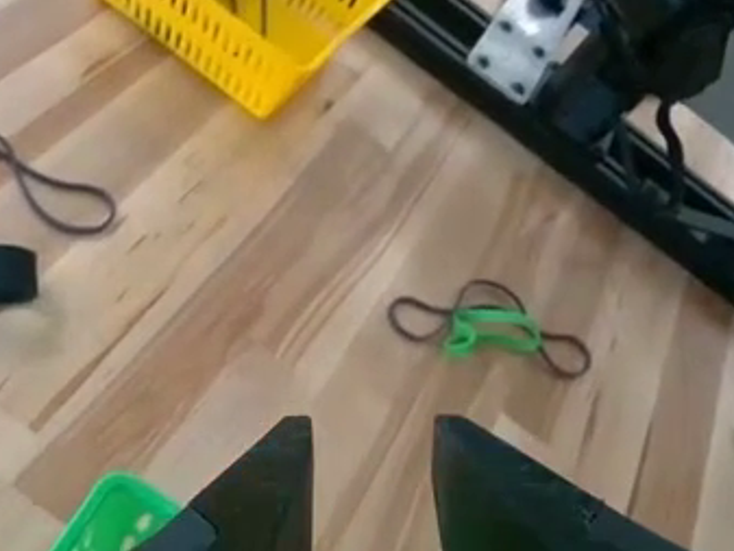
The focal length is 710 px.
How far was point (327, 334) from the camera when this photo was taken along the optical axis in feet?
1.175

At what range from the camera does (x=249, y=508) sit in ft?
0.234

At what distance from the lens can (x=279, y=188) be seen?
1.292 feet

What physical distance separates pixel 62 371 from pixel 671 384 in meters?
0.359

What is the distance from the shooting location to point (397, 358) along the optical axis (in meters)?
0.370

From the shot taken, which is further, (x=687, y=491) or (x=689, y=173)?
(x=689, y=173)

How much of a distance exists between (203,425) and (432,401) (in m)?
0.122

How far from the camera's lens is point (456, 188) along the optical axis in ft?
1.500

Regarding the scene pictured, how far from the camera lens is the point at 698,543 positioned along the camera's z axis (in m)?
0.394

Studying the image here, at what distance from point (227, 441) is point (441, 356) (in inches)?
5.15

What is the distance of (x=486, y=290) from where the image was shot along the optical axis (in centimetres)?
42.2

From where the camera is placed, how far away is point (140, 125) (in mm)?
374

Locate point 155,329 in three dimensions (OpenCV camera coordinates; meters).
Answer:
(-0.098, 0.025, 0.318)

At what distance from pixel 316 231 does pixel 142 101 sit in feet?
0.387

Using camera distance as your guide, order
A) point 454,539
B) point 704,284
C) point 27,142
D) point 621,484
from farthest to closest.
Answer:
point 704,284 > point 621,484 > point 27,142 > point 454,539

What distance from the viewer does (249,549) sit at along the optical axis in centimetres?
6.2

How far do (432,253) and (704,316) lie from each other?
0.703 ft

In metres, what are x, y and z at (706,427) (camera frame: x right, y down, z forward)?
(0.209, 0.095, 0.445)

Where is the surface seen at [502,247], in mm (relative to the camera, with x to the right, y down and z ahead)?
(83, -17, 448)

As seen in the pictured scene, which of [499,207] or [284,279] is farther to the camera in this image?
[499,207]

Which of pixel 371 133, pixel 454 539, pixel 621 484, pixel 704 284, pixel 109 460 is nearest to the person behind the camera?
pixel 454 539

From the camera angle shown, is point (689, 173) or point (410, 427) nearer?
point (410, 427)

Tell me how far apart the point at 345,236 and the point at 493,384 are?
11.5 centimetres
